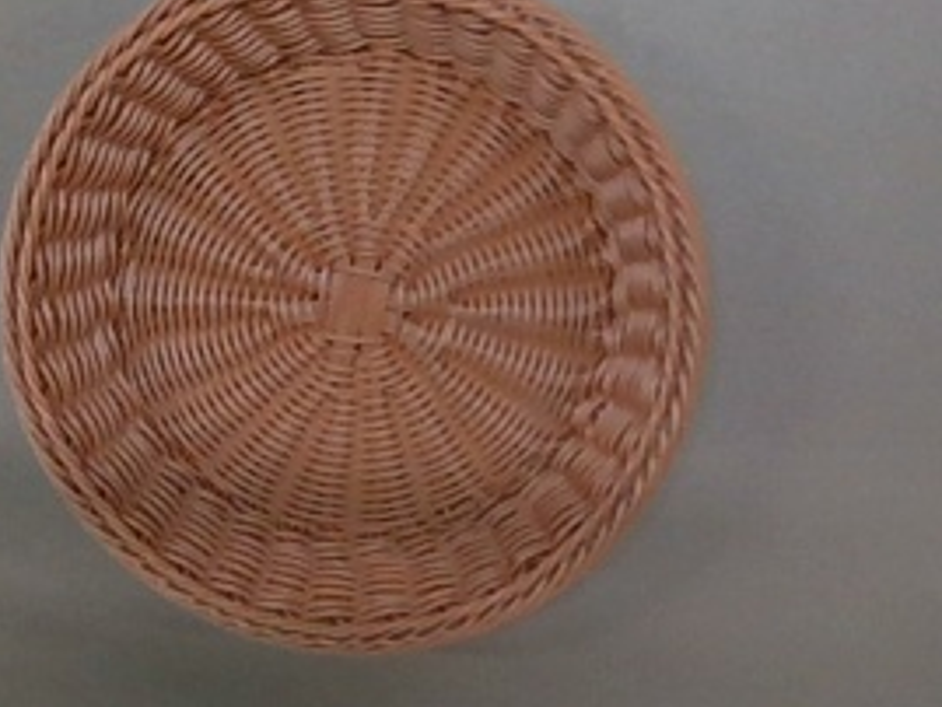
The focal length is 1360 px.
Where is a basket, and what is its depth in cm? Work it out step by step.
Location: (355, 250)
Endpoints: (1, 281), (700, 318)
Apparent span = √((700 − 1)² + (318 − 281)²) = 700 px
Physical span ≈ 28.9 cm
Depth = focal length × physical span ÷ apparent span = 1360 × 28.9 ÷ 700 = 56.1 cm
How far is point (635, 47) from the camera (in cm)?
60.1
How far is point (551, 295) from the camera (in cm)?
60.3
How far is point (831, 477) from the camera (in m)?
0.635
